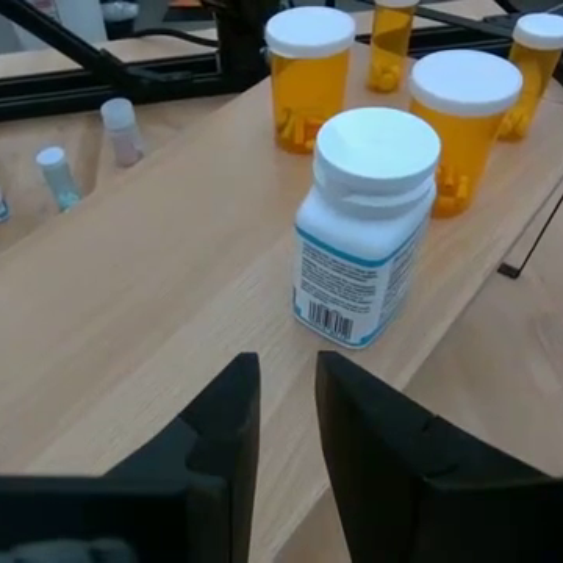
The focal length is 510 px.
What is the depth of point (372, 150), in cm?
15.7
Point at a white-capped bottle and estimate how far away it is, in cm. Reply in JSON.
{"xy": [368, 202], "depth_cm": 15.6}
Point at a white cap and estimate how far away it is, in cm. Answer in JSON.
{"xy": [465, 83], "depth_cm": 20.9}
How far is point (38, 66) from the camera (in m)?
0.70
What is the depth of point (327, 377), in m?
0.09
